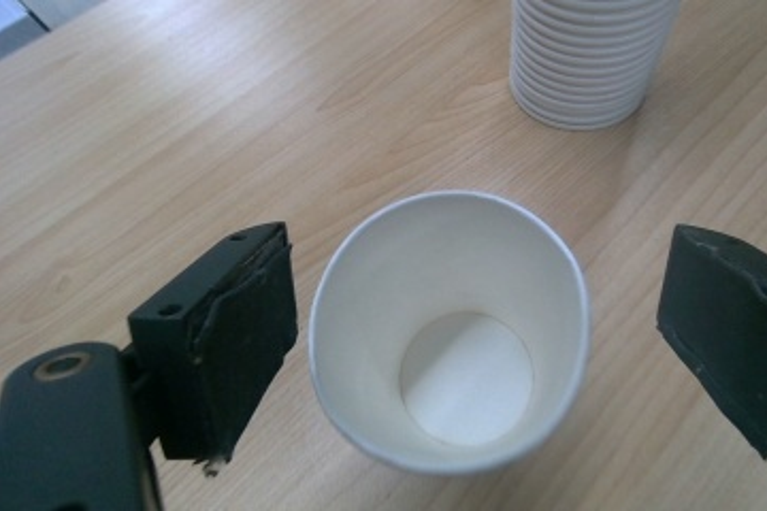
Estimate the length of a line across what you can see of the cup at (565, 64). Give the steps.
Physical size ≈ 6.8 cm
Edges: (510, 64), (655, 64)
Size in the image = 655 - 510 = 145 px
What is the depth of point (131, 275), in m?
0.225
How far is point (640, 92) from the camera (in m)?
0.226
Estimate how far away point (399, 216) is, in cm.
13.9
